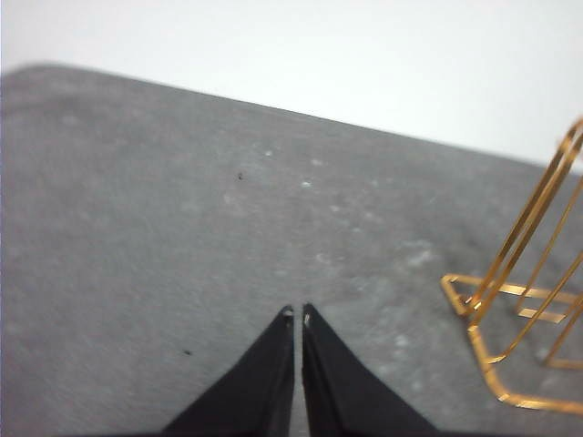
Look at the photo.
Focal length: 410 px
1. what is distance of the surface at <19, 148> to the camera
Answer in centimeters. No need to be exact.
About 41 centimeters.
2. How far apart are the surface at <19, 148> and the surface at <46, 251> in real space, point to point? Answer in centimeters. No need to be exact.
Somewhere around 17 centimeters.
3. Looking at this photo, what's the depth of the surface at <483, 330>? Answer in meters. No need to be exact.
Close to 0.34 meters.
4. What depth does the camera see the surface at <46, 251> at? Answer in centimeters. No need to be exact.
The depth is 30 centimeters.
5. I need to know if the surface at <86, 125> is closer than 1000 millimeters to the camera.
Yes.
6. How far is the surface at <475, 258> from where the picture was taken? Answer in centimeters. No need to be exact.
It's 44 centimeters away.
